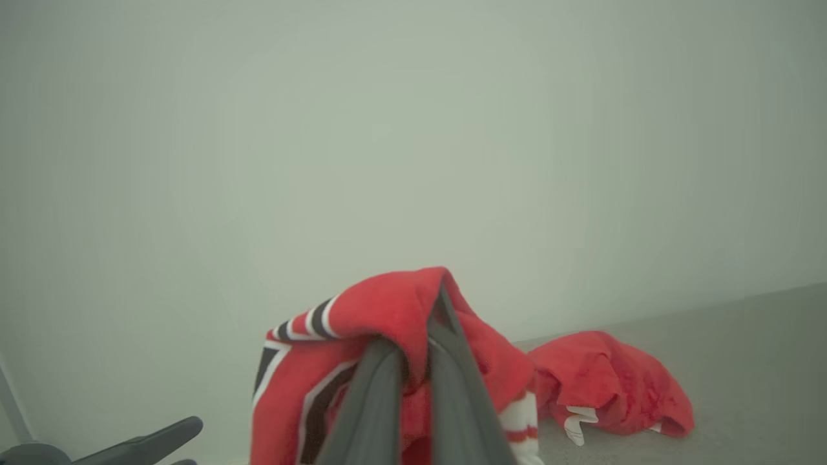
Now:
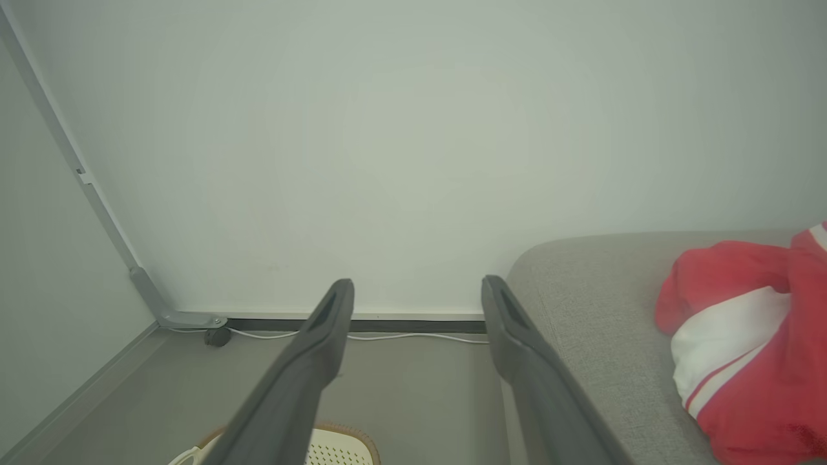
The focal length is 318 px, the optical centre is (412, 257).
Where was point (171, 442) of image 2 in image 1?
out of view
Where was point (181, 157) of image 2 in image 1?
[99, 322]
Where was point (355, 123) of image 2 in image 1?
[273, 282]
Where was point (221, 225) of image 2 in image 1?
[134, 386]
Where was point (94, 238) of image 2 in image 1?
out of view
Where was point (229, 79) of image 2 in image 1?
[158, 255]
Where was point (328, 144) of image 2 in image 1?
[249, 301]
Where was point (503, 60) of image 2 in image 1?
[386, 232]
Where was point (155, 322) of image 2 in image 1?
out of view
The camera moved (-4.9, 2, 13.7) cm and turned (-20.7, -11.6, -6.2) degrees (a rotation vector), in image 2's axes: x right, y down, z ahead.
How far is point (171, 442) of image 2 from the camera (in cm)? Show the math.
In image 1: out of view, so can't triangulate
Depth ≈ 64.6 cm
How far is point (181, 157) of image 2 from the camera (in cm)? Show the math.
In image 1: (99, 322)
Lens distortion: too large to triangulate
Depth ≈ 69.6 cm
